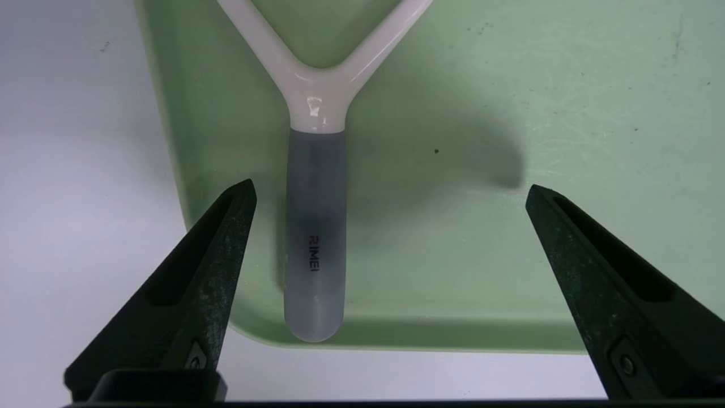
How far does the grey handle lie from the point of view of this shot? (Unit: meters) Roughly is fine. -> 0.11 m.
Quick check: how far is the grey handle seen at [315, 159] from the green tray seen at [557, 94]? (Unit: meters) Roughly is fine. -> 0.08 m.
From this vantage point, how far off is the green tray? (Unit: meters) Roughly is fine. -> 0.12 m.
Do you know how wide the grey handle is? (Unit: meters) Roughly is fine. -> 0.02 m.
